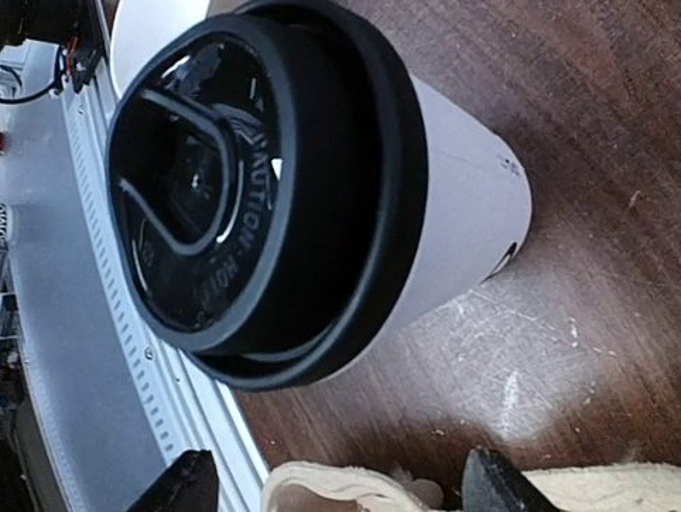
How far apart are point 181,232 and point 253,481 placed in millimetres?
249

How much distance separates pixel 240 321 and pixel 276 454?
22.4 centimetres

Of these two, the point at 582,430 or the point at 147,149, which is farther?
the point at 582,430

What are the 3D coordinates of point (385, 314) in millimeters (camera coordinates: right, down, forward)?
(8, 10, 82)

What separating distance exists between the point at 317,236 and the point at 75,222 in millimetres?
472

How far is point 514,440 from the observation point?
0.180 meters

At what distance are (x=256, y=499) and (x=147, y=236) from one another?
250 millimetres

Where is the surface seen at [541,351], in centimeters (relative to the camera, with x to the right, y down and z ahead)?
(7.8, 3.8, 17.3)

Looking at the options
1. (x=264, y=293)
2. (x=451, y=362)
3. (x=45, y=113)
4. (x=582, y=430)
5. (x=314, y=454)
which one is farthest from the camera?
(x=45, y=113)

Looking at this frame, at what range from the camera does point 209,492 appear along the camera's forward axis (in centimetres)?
8.8

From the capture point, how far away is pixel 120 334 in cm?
39.2

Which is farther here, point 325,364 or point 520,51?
point 520,51

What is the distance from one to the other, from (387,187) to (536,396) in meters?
0.138

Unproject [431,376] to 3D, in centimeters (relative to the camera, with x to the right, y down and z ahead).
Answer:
(4.0, 5.3, 20.4)

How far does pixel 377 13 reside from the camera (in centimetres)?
21.0

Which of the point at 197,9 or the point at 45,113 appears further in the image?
the point at 45,113

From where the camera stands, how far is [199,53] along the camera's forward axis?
9.1 centimetres

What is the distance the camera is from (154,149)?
0.341 feet

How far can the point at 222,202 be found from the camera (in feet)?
0.274

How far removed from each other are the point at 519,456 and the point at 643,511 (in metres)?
0.058

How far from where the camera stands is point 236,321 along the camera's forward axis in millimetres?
79

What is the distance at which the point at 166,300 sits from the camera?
3.87 inches

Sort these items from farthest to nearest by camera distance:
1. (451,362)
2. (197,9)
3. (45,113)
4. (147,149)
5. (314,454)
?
1. (45,113)
2. (197,9)
3. (314,454)
4. (451,362)
5. (147,149)
